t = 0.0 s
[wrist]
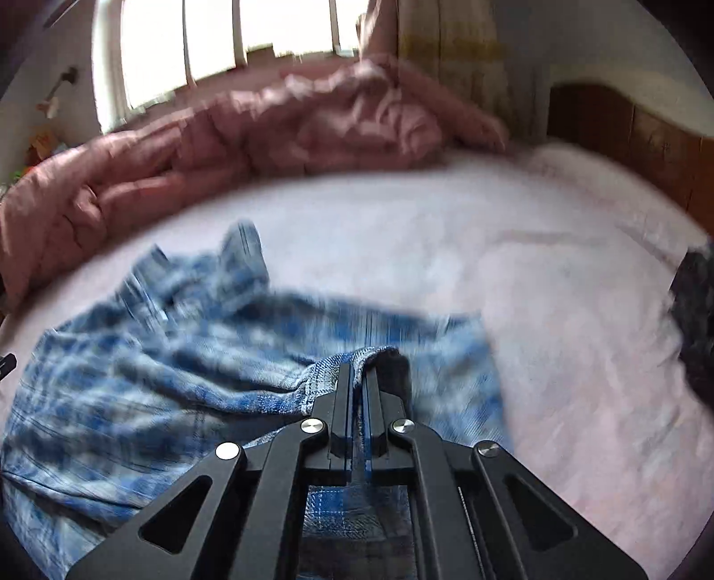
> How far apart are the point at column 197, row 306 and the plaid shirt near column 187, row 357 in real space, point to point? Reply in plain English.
I'd say 2.8 inches.
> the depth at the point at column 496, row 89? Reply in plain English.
Close to 27.3 inches.
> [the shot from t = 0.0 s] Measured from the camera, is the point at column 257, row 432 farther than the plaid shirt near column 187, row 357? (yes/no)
No
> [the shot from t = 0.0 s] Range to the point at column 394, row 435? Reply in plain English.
It's about 2.9 inches away.
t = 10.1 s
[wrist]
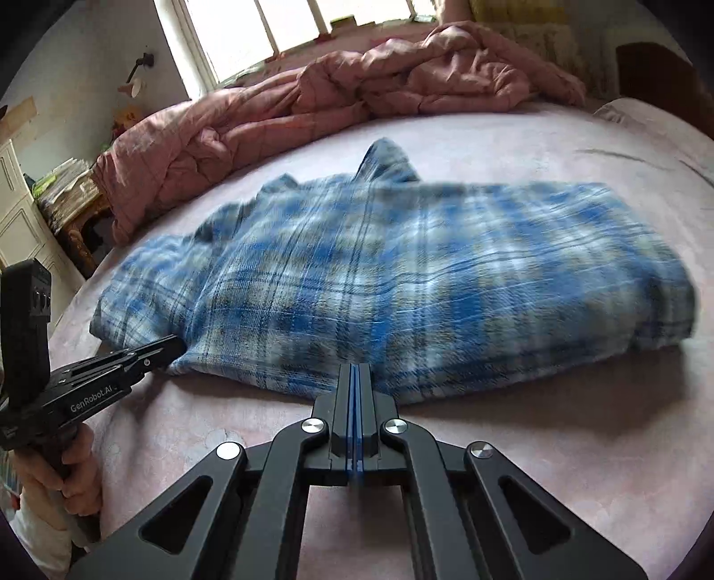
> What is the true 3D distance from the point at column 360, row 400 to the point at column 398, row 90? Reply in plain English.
Looks like 27.9 inches.
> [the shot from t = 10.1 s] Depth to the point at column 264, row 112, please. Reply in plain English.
The point at column 264, row 112 sits about 21.8 inches away.
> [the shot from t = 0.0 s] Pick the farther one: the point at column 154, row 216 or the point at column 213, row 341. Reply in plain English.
The point at column 154, row 216 is farther.
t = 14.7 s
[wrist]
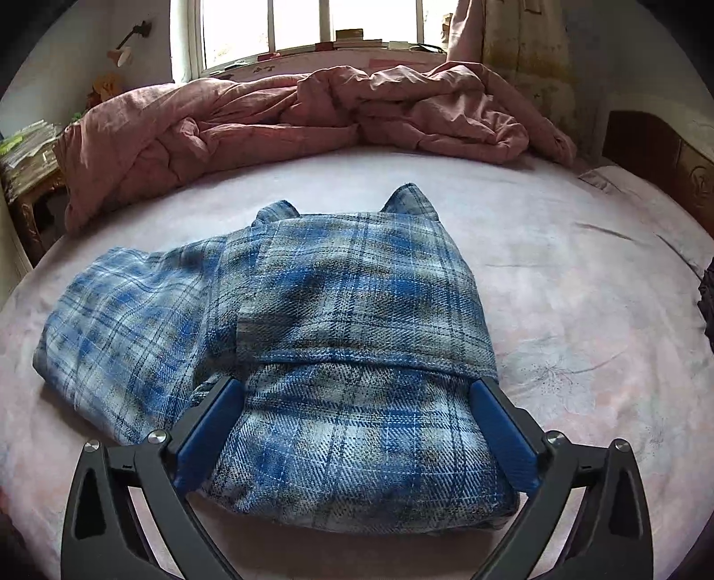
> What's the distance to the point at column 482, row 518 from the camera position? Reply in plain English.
Approximately 2.6 inches.
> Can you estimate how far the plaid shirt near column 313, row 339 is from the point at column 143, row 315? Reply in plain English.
Approximately 5.5 inches.
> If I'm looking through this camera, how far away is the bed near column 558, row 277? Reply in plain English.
About 8.8 inches.
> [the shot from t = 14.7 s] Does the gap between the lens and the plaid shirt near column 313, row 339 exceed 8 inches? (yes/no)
No
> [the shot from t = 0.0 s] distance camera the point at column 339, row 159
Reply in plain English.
Its depth is about 19.0 inches.
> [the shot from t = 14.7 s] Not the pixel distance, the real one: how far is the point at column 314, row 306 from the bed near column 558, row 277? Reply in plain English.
They're about 9.8 inches apart.
